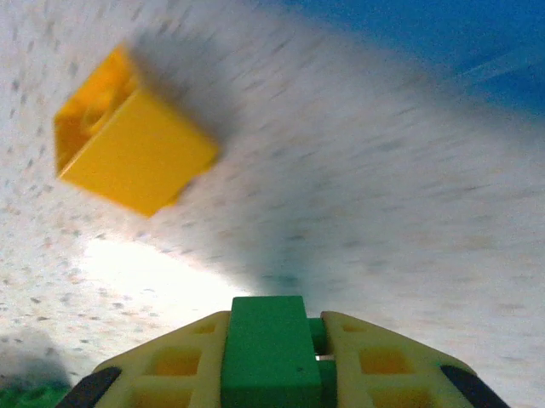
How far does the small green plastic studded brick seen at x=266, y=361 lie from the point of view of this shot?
The camera is 0.067m from the small green plastic studded brick seen at x=266, y=361.
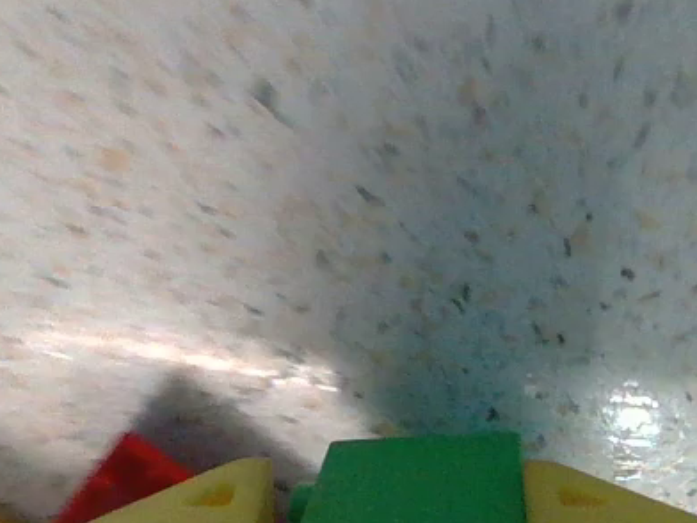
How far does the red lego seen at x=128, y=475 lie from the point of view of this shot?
The camera is 0.118m from the red lego seen at x=128, y=475.
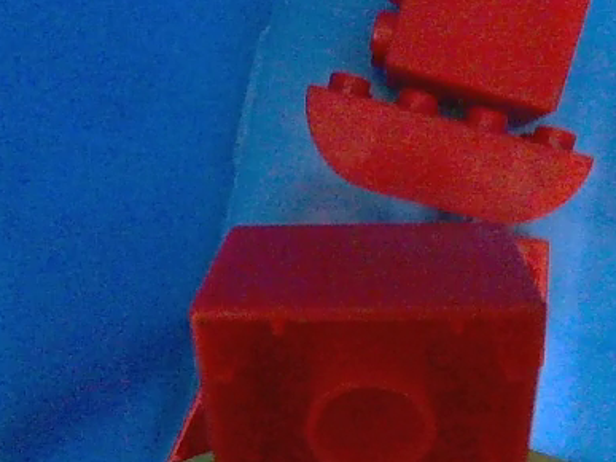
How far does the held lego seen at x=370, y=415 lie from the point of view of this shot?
The camera is 0.058m from the held lego seen at x=370, y=415.
